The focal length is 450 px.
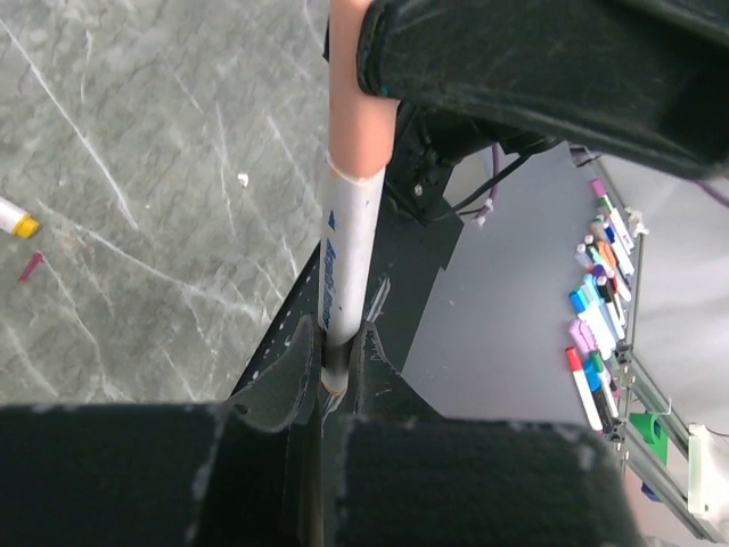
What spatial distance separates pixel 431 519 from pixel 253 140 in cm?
32.4

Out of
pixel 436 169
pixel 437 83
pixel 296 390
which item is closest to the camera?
pixel 437 83

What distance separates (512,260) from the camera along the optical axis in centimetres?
52.0

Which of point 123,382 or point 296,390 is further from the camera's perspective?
point 123,382

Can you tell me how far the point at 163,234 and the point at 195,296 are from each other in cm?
4.3

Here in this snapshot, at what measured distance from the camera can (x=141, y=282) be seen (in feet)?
0.844

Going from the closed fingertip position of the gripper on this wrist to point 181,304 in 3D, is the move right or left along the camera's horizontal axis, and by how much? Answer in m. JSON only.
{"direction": "left", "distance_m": 0.104}

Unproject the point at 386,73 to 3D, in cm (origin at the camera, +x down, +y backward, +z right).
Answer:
(-3.0, -6.6, 0.4)

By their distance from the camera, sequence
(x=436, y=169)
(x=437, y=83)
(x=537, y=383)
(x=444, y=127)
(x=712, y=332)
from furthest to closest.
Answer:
1. (x=712, y=332)
2. (x=537, y=383)
3. (x=436, y=169)
4. (x=444, y=127)
5. (x=437, y=83)

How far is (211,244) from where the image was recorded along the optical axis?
0.289 metres

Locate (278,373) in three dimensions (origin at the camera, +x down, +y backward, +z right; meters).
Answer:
(0.021, -0.096, -0.018)

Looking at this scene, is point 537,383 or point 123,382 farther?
point 537,383

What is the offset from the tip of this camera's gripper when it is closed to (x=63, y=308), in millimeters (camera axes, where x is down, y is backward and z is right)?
(-1, -81, -150)

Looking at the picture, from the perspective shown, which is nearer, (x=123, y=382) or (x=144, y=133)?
(x=123, y=382)

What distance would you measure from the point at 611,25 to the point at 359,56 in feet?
0.135

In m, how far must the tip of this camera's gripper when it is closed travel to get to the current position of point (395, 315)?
0.233

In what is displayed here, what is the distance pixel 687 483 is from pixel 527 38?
3.014 ft

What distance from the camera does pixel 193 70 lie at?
300mm

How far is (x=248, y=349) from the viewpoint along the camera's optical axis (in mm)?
294

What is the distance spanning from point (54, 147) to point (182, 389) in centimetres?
15.1

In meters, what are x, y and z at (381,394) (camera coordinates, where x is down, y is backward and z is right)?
(0.023, -0.085, 0.003)

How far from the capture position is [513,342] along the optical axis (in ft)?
1.618

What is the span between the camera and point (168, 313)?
0.866 feet

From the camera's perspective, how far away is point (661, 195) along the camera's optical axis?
84.0cm

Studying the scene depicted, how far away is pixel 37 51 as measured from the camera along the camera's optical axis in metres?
0.241

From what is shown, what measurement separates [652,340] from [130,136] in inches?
52.70

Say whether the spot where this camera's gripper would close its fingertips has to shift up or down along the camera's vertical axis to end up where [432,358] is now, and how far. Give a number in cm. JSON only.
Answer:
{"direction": "down", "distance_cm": 5.6}
